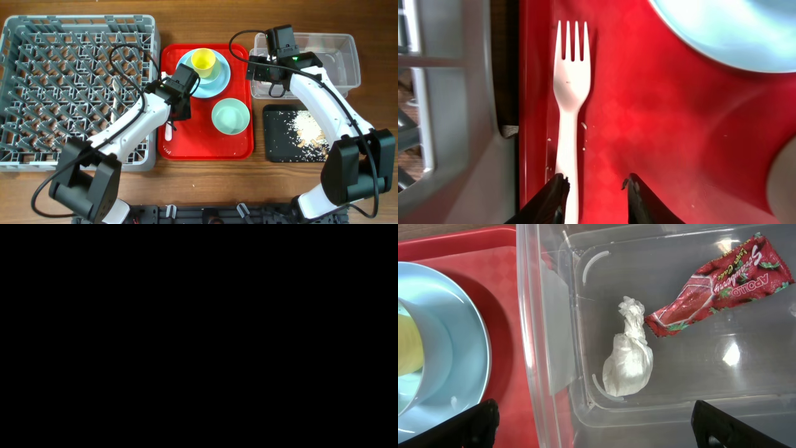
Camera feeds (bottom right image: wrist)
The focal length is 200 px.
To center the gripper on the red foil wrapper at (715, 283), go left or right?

Right

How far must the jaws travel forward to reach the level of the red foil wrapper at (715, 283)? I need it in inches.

4.5in

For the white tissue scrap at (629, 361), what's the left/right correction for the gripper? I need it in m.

Right: 0.027m

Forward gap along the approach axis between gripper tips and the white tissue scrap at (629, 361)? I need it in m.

0.067m

